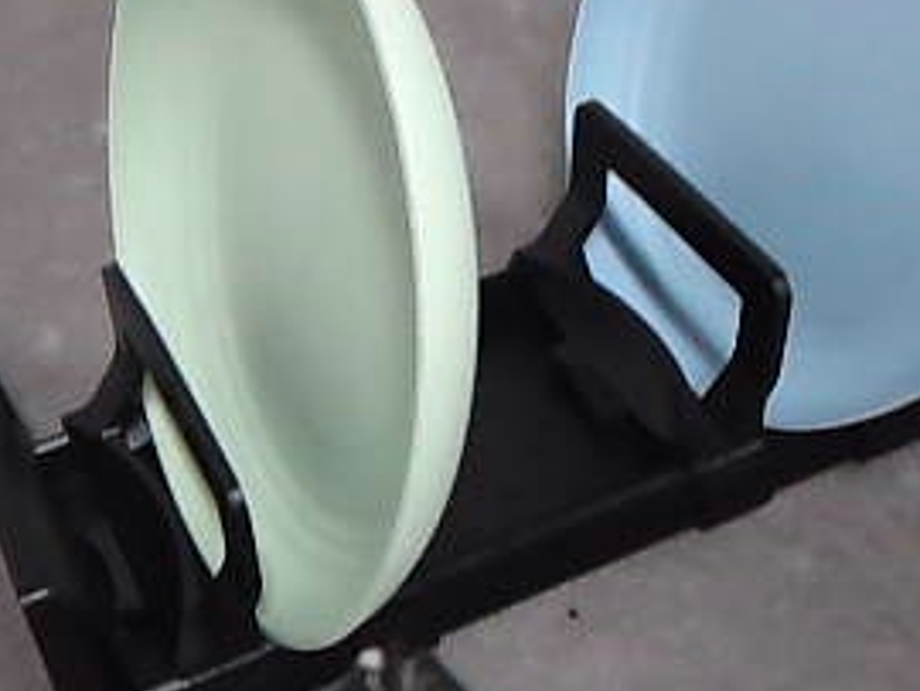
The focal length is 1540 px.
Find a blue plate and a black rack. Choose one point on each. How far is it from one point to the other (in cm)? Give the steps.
Blue plate: pixel (863, 1), depth ≈ 45.2 cm
Black rack: pixel (598, 457), depth ≈ 46.0 cm
Difference in the image plane ≈ 15.4 cm
Depth difference = 46.0 - 45.2 = 0.8 cm
Straight-line distance = sqrt(difference in the image plane^2 + depth difference^2) = sqrt(15.4^2 + 0.8^2) = 15.4 cm
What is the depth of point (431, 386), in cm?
31.3
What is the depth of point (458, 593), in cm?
41.7
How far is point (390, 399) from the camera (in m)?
0.367
